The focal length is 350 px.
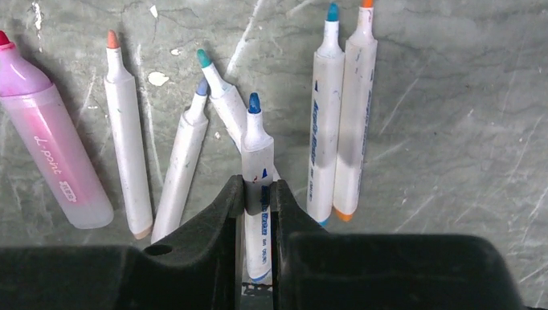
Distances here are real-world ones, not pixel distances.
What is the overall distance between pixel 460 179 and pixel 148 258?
180mm

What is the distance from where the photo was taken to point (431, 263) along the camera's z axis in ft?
0.109

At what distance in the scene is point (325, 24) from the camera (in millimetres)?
135

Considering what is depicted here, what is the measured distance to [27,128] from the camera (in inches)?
5.98

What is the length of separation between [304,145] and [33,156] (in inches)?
5.02

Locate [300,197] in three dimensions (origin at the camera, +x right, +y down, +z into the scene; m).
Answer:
(0.014, 0.023, 0.190)

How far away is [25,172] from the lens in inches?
7.23

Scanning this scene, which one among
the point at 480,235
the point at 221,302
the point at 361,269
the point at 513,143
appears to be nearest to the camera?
the point at 361,269

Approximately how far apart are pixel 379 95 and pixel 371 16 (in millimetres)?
37

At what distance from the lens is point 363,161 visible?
0.176 metres

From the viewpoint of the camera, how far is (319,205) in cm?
18.0

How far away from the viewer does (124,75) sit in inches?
5.82

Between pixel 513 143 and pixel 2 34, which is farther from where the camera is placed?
pixel 513 143

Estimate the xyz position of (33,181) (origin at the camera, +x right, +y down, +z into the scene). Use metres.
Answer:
(-0.130, 0.014, 0.187)

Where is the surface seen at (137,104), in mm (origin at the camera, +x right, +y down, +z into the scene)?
(-62, -23, 158)

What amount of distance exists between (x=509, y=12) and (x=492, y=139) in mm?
60

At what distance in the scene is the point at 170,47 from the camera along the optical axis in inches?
5.76

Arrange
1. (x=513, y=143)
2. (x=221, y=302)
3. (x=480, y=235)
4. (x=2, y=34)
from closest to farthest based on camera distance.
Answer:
(x=221, y=302), (x=2, y=34), (x=513, y=143), (x=480, y=235)

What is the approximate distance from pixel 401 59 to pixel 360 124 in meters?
0.032

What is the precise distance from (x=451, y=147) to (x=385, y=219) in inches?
2.13

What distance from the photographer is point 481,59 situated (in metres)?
0.147

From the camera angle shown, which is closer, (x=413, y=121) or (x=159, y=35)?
(x=159, y=35)

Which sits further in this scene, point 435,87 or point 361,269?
point 435,87
